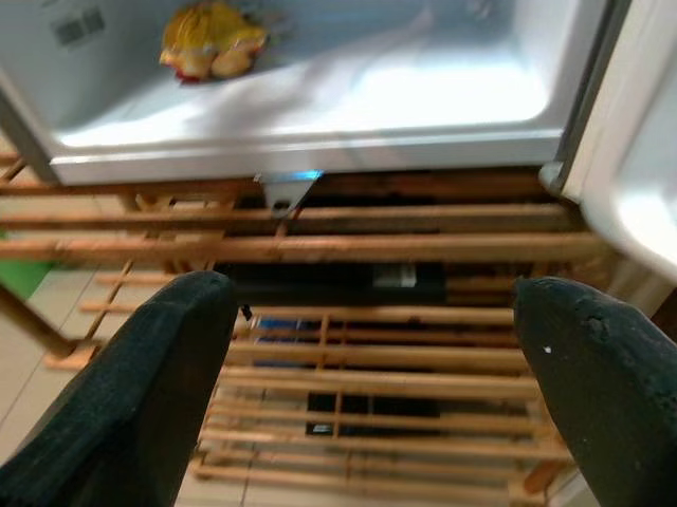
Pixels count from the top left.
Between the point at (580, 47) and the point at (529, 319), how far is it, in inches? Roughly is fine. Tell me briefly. Just about 8 inches.
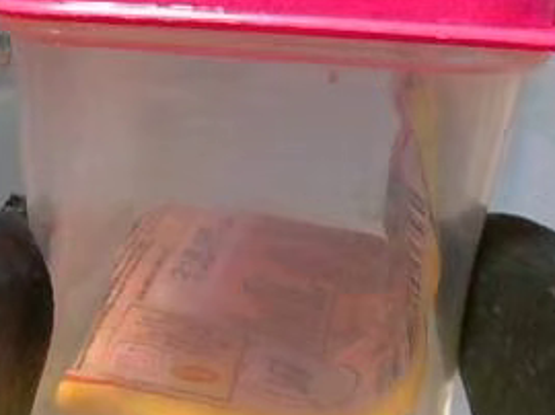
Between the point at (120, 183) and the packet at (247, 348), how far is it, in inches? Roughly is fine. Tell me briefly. Just about 1 inch.
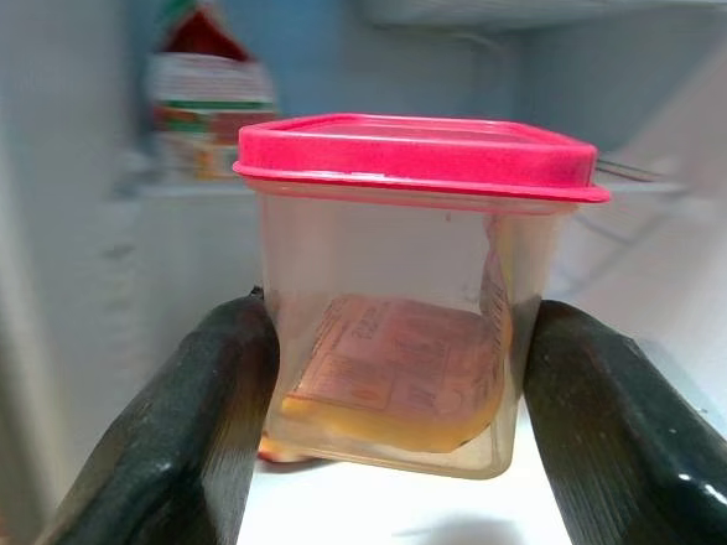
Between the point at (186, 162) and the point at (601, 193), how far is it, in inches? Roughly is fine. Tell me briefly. Just about 10 inches.
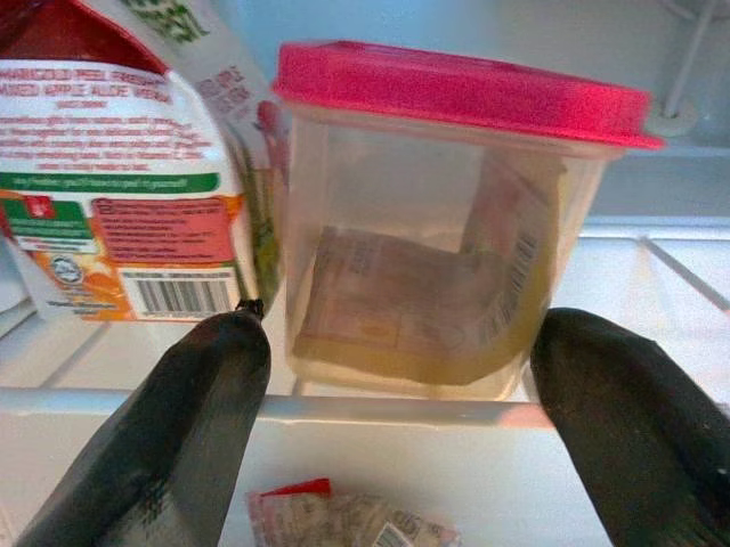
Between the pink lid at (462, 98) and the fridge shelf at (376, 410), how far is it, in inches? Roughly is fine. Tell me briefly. Just about 3 inches.
